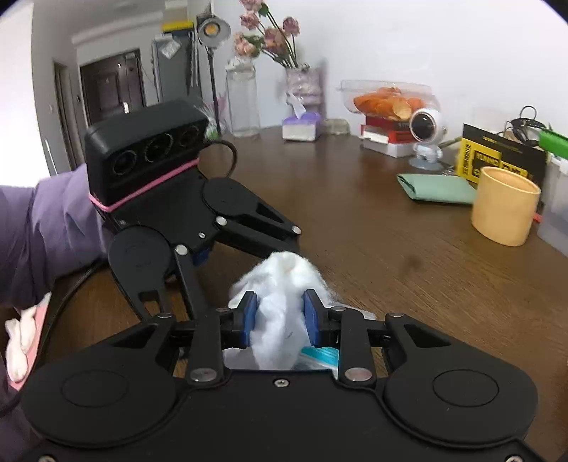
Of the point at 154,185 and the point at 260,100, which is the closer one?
the point at 154,185

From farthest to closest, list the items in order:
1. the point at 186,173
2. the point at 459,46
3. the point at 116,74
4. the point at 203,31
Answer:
the point at 116,74
the point at 203,31
the point at 459,46
the point at 186,173

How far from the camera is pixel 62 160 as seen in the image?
2.879 m

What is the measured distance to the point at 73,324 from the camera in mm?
195

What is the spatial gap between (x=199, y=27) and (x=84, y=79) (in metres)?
3.432

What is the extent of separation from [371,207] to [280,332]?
286 mm

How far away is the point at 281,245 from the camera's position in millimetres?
201

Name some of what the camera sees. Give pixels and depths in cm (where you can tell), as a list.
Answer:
- container (320,355)
- vase (243,100): 83.2 cm

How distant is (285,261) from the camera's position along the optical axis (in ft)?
0.493

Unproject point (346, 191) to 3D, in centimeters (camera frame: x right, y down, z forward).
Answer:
(10.8, -6.9, 41.2)

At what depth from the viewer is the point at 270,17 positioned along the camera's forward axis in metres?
0.729

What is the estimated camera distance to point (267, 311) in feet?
0.410

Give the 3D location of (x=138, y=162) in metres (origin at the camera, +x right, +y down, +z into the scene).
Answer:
(-0.085, -0.044, 0.141)

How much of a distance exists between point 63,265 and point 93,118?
4454 millimetres

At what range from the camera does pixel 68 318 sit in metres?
0.201

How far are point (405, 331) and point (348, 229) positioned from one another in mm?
243

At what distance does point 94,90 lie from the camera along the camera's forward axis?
118.36 inches

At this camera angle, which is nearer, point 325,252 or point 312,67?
point 325,252
